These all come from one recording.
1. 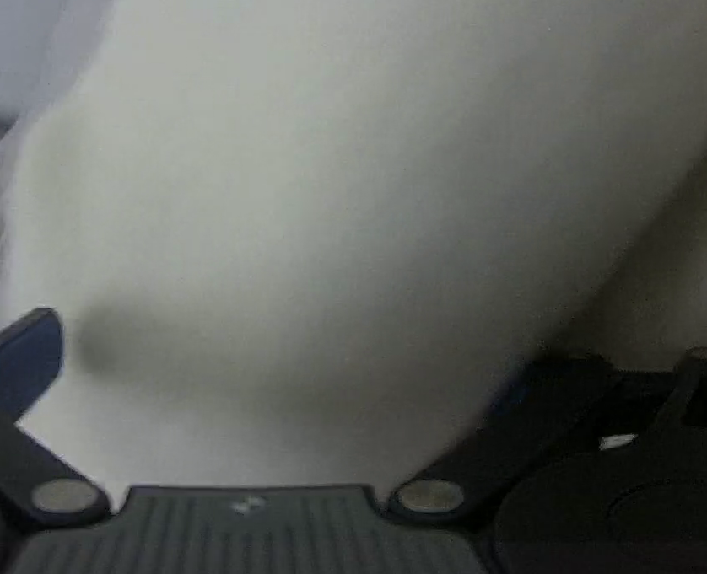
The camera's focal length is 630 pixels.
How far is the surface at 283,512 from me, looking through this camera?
Roughly 2.4 inches
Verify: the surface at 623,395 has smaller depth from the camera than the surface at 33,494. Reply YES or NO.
NO
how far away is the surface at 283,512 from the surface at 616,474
Roughly 1.4 inches
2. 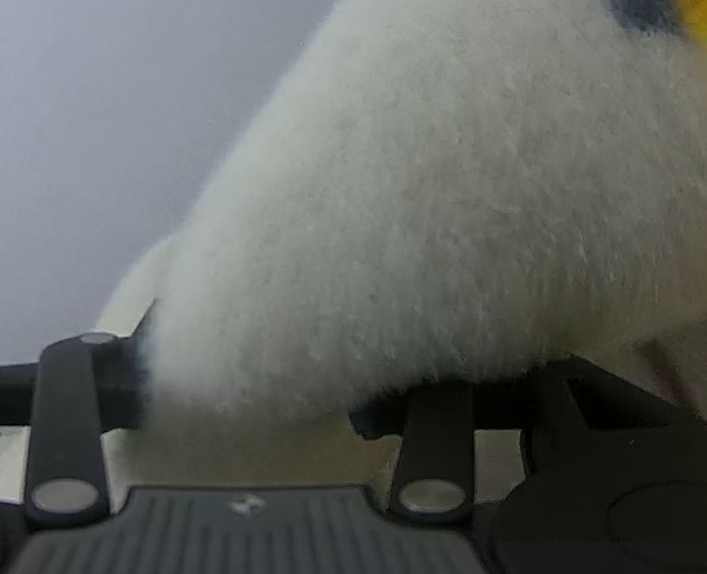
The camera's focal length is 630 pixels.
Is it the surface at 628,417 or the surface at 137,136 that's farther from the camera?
The surface at 137,136
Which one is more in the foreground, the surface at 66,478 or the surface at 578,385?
The surface at 66,478
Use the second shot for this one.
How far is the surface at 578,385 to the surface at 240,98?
Roughly 37.1 inches
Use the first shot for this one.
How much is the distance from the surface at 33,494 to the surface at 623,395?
Roughly 3.0 inches
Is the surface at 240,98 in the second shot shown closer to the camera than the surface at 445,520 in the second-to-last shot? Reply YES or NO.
NO
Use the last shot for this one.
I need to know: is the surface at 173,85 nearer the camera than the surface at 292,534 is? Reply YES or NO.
NO
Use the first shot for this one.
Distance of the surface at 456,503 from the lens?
Roughly 2.5 inches
